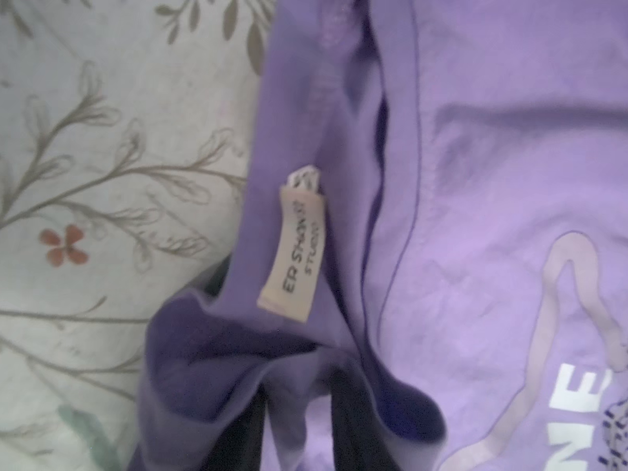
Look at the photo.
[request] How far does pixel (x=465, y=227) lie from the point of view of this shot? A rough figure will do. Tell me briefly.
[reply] The camera depth at pixel (x=465, y=227) is 98 mm.
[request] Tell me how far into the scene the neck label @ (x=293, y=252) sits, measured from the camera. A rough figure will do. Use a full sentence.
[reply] In this image, the depth of the neck label @ (x=293, y=252) is roughly 83 mm.
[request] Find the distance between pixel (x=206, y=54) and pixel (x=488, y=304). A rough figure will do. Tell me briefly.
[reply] Going straight from pixel (x=206, y=54) to pixel (x=488, y=304) covers 132 mm.
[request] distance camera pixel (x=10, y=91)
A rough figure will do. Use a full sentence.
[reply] Relative to the camera, pixel (x=10, y=91) sits at a depth of 64 mm.
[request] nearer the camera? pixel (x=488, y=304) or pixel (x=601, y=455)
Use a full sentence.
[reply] Comparing how far pixel (x=488, y=304) and pixel (x=601, y=455) are from the camera, the nearer is pixel (x=488, y=304).
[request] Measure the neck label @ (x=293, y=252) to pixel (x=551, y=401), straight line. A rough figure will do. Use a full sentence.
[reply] distance from the neck label @ (x=293, y=252) to pixel (x=551, y=401) is roughly 159 mm
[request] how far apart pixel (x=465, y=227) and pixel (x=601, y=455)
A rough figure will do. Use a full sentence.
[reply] Pixel (x=601, y=455) lies at a distance from pixel (x=465, y=227) of about 170 mm.
